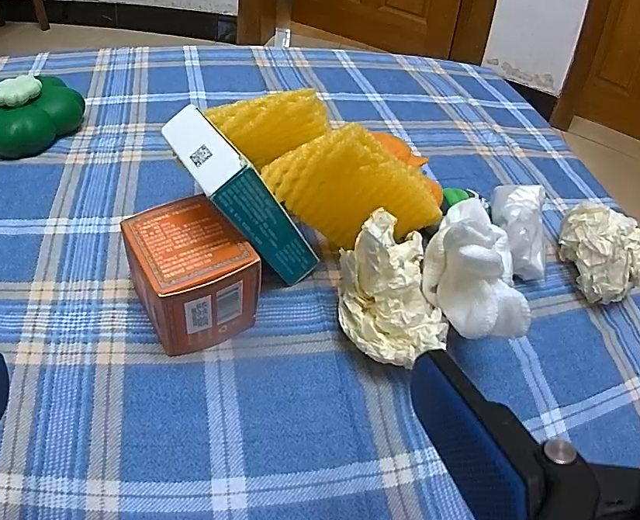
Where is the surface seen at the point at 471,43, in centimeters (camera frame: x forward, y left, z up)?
(160.6, -60.5, 78.0)

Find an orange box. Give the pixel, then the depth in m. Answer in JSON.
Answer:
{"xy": [192, 283], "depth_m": 0.173}

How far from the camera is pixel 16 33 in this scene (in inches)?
67.02

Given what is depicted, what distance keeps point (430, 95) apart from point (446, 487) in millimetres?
344

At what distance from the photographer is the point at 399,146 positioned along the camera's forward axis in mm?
278

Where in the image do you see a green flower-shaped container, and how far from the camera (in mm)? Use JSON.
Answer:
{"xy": [22, 116], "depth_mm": 261}

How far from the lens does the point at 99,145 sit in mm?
291

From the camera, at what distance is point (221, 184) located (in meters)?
0.161

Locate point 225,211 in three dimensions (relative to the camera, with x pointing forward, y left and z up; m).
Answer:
(0.171, 0.034, 0.018)

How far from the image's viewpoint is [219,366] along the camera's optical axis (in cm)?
19.7

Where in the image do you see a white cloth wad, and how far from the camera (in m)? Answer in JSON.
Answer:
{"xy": [473, 279], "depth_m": 0.193}

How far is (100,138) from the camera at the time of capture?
298 millimetres

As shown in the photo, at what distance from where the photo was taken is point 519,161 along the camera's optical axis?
1.174 ft

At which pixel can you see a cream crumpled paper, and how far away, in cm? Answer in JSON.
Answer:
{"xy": [385, 299], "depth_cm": 20.2}

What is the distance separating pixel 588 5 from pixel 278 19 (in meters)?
1.399

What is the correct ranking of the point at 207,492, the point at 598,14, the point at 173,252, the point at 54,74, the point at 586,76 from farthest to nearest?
the point at 586,76
the point at 598,14
the point at 54,74
the point at 173,252
the point at 207,492

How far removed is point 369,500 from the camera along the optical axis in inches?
6.59

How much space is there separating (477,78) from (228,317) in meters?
0.410

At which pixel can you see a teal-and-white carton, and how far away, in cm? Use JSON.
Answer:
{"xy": [240, 192], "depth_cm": 16.8}

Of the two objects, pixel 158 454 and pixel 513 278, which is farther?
pixel 513 278

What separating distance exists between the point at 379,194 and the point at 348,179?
1.8cm

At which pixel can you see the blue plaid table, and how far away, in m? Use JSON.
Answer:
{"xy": [140, 477], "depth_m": 0.157}

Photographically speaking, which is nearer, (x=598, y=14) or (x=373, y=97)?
(x=373, y=97)
